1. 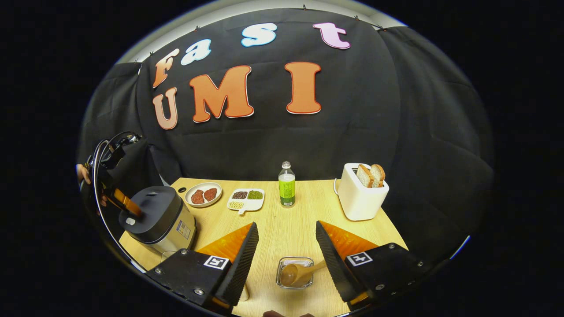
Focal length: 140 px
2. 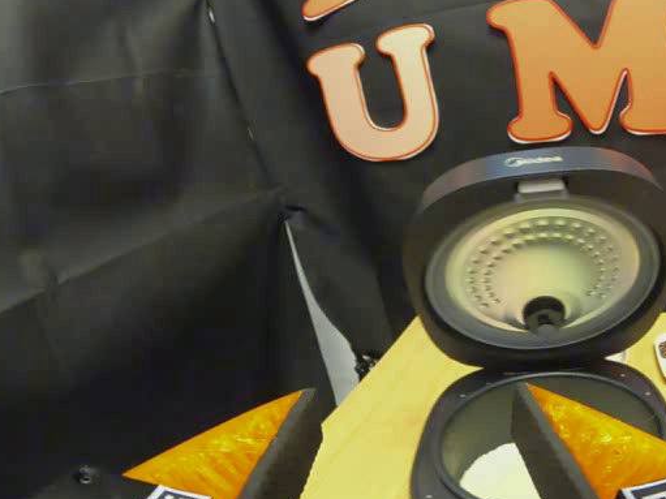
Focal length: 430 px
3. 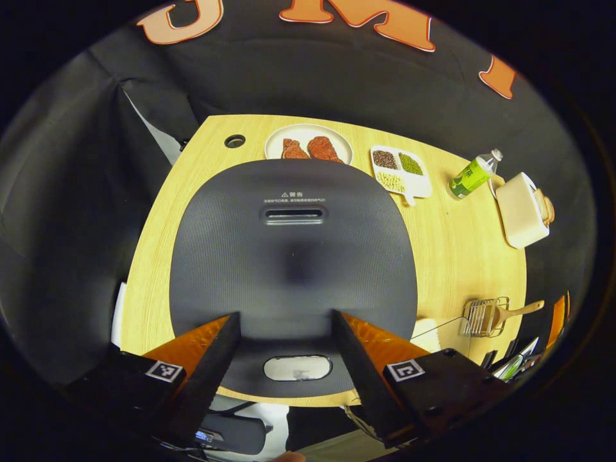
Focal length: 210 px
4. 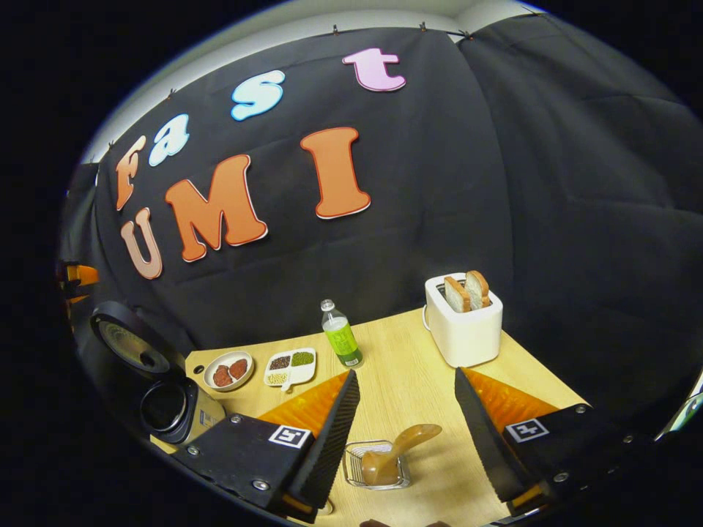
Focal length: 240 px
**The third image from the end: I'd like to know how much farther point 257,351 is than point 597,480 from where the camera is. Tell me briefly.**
Around 95.1 cm, I think.

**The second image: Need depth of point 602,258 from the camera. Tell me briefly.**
27.8 cm, roughly.

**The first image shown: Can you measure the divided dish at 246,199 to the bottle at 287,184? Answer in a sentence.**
I get 22.2 cm.

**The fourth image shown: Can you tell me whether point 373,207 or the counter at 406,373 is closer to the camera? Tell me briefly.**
Looks like the counter at 406,373.

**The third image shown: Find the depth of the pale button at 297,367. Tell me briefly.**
About 12.4 cm from the camera.

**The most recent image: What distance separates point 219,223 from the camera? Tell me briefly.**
Somewhere near 66.1 cm.

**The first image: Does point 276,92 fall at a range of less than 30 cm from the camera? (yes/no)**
no

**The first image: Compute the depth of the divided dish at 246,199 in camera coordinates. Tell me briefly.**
About 58.7 cm.

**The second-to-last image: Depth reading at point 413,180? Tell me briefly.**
Looks like 42.9 cm.

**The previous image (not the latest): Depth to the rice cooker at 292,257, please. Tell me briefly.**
About 15.5 cm.

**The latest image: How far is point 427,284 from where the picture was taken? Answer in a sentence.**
I'd say 54.6 cm.

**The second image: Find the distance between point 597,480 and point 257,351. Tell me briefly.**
roughly 101.1 cm

